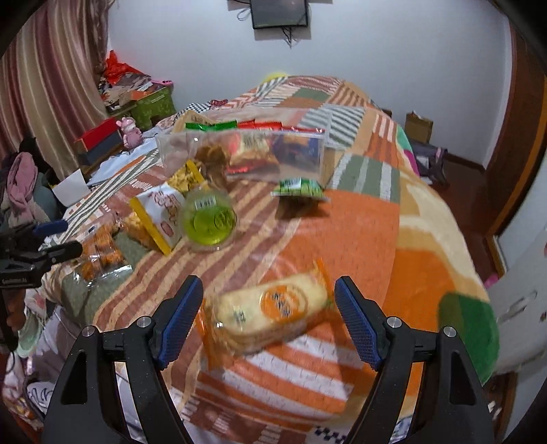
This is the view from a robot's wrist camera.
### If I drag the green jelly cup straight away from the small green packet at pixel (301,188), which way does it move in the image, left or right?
Left

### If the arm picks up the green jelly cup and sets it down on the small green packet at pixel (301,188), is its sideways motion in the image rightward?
Yes

